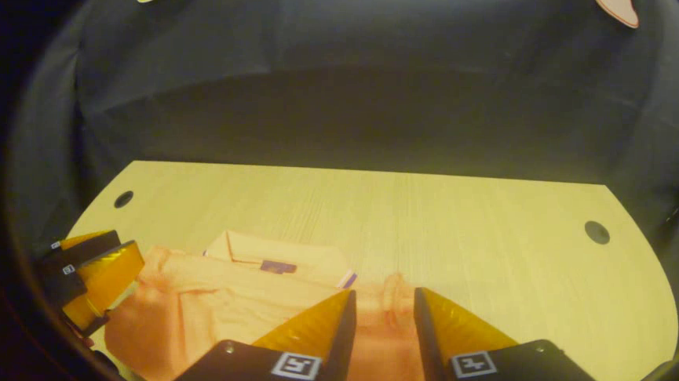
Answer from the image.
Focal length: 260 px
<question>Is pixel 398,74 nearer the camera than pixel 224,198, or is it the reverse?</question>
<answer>pixel 398,74</answer>
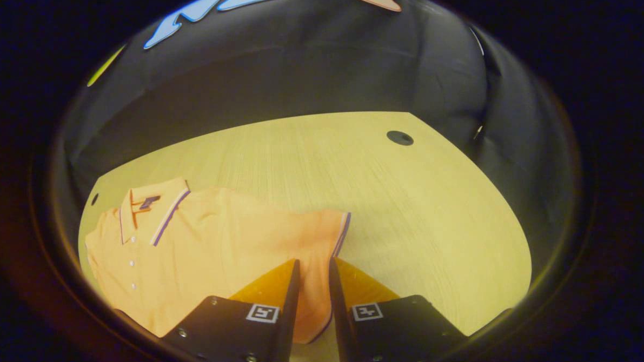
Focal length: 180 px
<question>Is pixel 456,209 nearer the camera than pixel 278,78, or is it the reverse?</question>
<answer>pixel 456,209</answer>
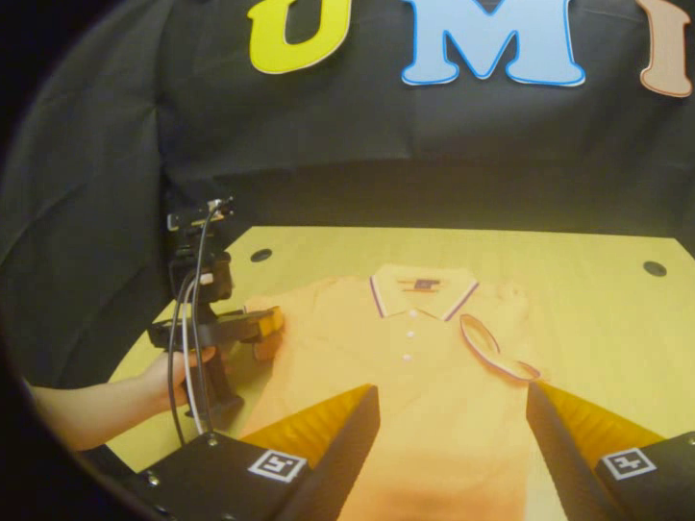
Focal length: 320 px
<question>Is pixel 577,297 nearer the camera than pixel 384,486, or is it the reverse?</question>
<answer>pixel 384,486</answer>
